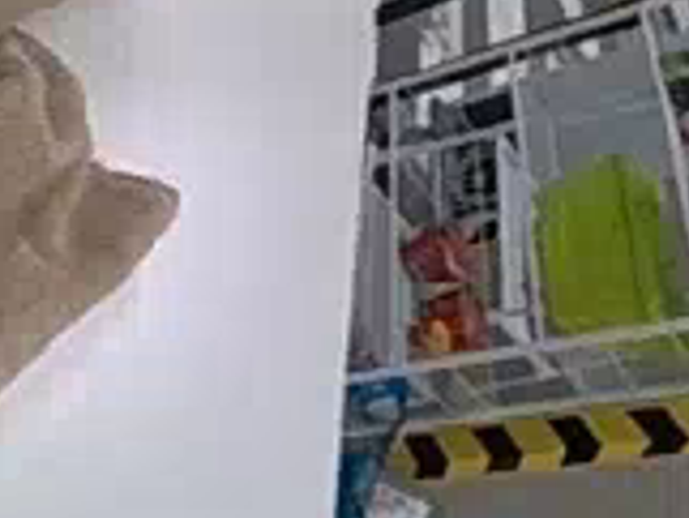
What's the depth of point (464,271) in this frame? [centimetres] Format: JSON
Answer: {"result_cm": 187.1}
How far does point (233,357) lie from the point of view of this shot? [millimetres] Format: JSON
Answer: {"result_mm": 520}
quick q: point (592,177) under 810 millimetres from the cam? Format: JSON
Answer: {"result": false}
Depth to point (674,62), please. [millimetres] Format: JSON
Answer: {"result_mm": 1853}
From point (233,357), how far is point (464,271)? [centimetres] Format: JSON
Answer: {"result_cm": 138.3}
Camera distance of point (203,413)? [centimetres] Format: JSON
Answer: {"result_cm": 48.5}
